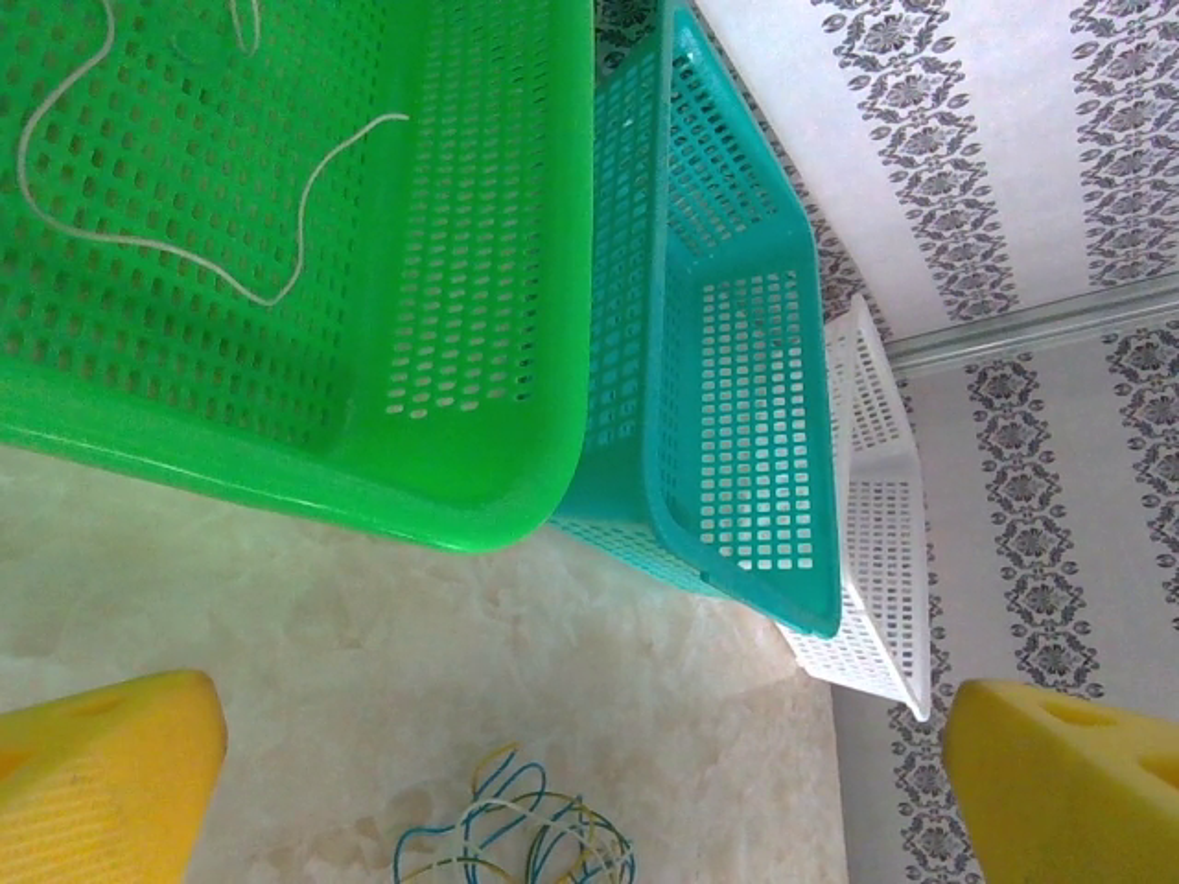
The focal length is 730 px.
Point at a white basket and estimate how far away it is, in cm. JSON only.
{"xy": [877, 654], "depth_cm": 58.2}
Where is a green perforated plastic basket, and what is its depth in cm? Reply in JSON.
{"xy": [402, 400], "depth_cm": 30.0}
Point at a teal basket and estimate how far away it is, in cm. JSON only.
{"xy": [706, 483], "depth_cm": 54.5}
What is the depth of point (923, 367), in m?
0.866
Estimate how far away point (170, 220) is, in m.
0.251
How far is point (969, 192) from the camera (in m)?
0.626
